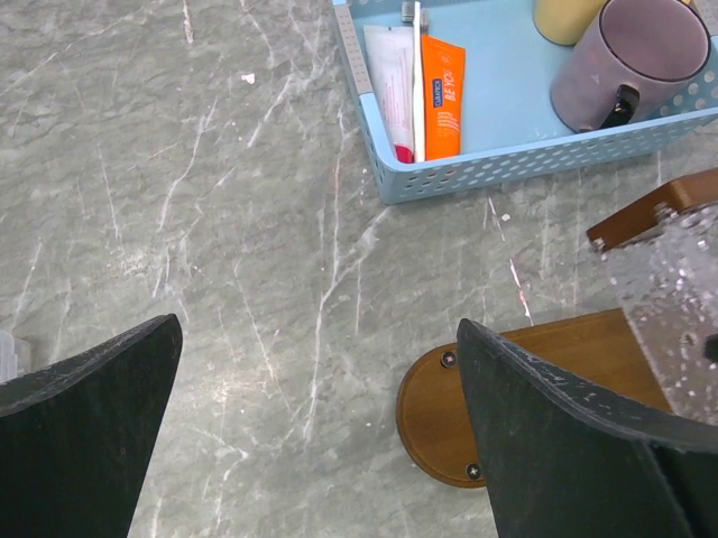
Are my fingertips within 900 mm of the white tube at (388,42)? Format: JSON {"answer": true}
Say whether the orange toothpaste at (444,56) is less than 300 mm from the pincer tips. Format: JSON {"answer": false}
Tell me how far the end effector's fingertips are from the tray at (481,27). Report lengths in mm. A rough figure will do. Format: JSON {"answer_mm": 432}
